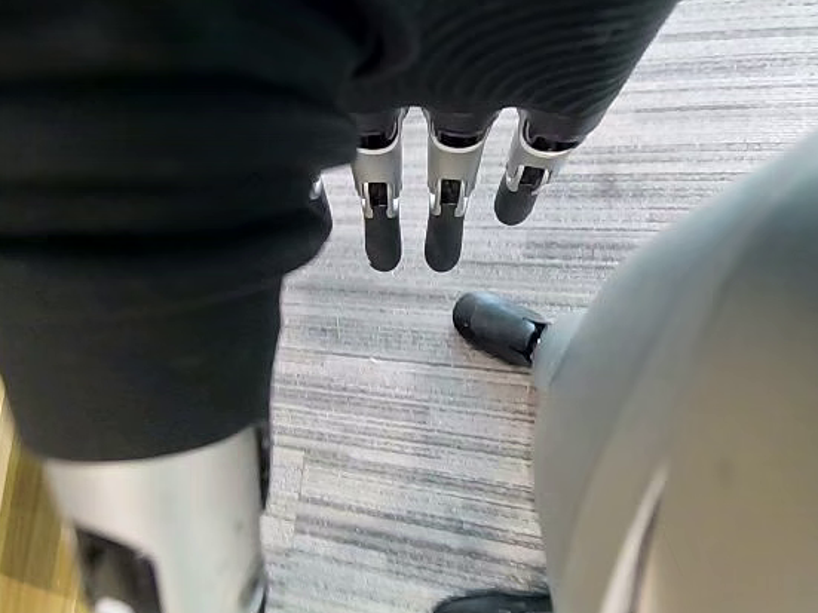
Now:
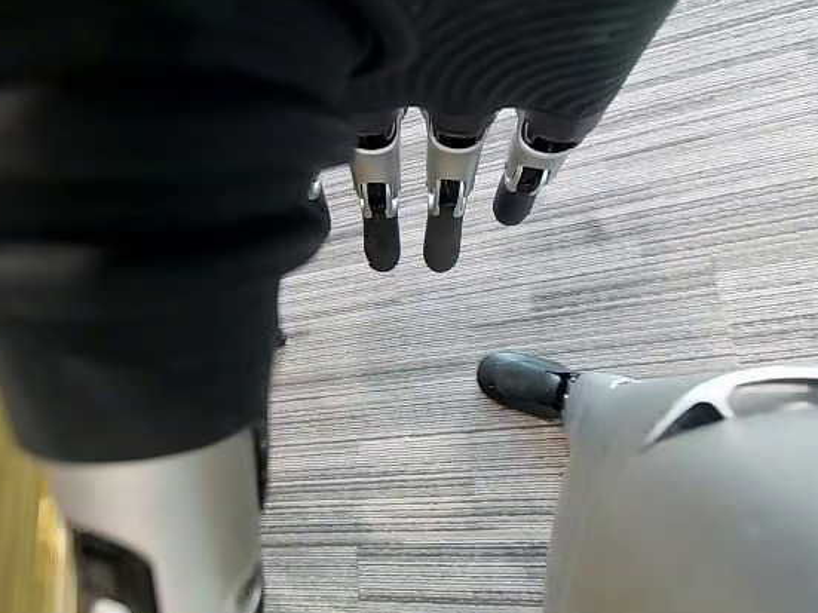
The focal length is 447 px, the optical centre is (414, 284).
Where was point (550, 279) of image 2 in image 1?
[549, 228]
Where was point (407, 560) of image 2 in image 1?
[351, 472]
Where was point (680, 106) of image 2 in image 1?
[728, 68]
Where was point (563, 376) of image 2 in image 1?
[538, 326]
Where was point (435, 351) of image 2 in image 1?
[417, 279]
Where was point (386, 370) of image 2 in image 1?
[365, 290]
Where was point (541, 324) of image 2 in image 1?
[529, 271]
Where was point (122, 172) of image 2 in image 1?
on the gripper
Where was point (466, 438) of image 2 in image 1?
[431, 370]
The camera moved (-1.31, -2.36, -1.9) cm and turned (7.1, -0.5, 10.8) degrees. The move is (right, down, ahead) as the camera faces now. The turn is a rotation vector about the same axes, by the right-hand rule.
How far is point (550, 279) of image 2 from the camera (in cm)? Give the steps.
Match in image 1: (549, 228)
Lens distortion: small
With the camera's turn undone = (549, 228) rotated by (-7.1, 0.5, -10.8) degrees = (544, 259)
Shift in y = 259 - 279 = -20 px
Pixels from centre = 259 - 284 = -25 px
Depth = (focal length * move down - pixels from centre * move ahead) / shift = (447 * (-2.36) - (-25) * (-1.9)) / (-20) = (-1054.92 - 47.5) / (-20) = -1102.42 / (-20) = 55.1 cm
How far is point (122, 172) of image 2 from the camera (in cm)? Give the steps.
Match in image 1: it moves with the camera, so can't triangulate
Depth: about 4.0 cm
